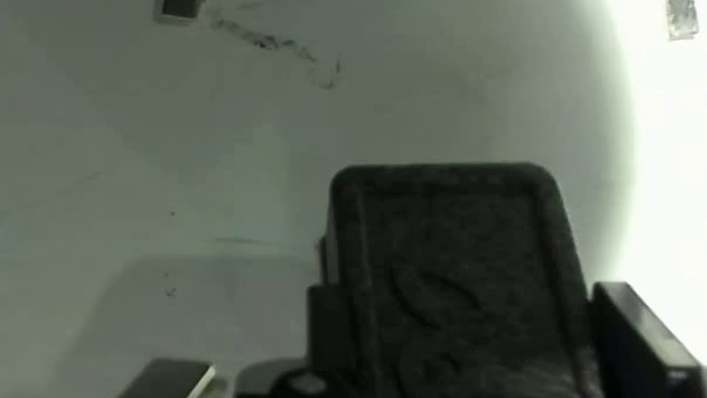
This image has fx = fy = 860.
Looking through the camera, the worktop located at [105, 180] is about 243 millimetres away.
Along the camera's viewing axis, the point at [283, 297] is 242 millimetres out.
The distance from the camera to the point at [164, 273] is 242 millimetres.
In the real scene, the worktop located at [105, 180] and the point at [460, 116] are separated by 102 millimetres, point to point.
